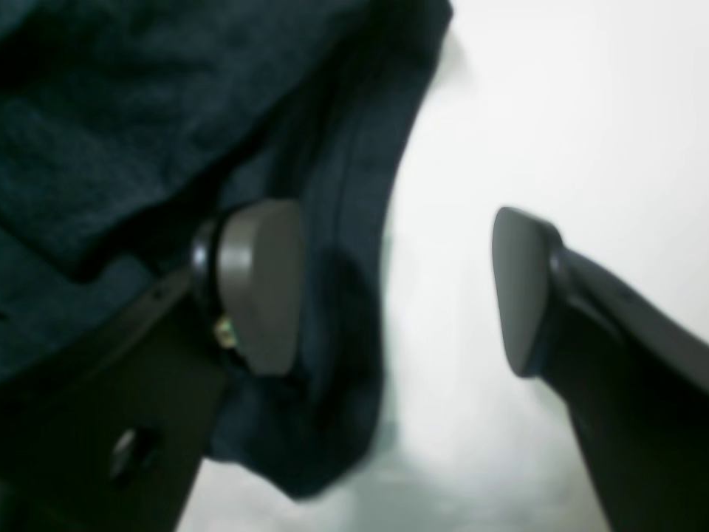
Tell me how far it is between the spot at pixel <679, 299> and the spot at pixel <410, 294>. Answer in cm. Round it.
They're about 12 centimetres apart.
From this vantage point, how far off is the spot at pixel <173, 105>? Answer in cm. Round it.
16 centimetres or so.
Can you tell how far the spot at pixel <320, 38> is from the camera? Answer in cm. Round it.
The spot at pixel <320, 38> sits about 15 centimetres away.
